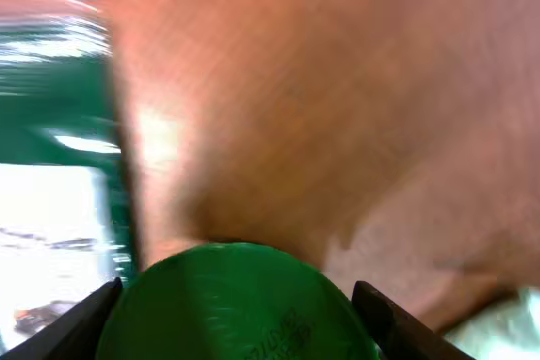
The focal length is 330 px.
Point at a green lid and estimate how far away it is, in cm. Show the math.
Location: (236, 299)
Edge pixels: (119, 301), (348, 301)
Size in pixels = 348 - 119 = 229 px
Real size ≈ 5.7 cm
Depth = focal length × real size / size in pixels = 330 × 5.7 / 229 = 8.2 cm
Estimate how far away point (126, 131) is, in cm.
10.4
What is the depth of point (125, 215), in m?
0.112
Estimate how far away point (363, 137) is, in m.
0.092
